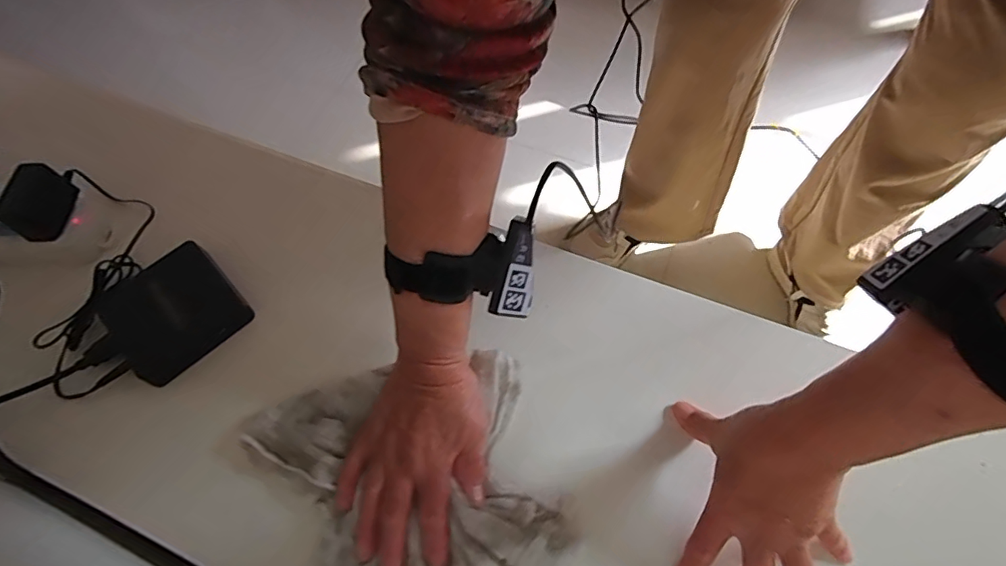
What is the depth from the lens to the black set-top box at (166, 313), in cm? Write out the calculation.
Edges: (118, 352), (223, 272)
Real span across the line of sight ≈ 11.7 cm
Span in the image = sqrt((223 - 118)^2 + (352 - 272)^2) = 132 px
Focal length ≈ 510 px
Distance = focal length * real span / span in the image = 510 * 11.7 / 132 = 45.2 cm
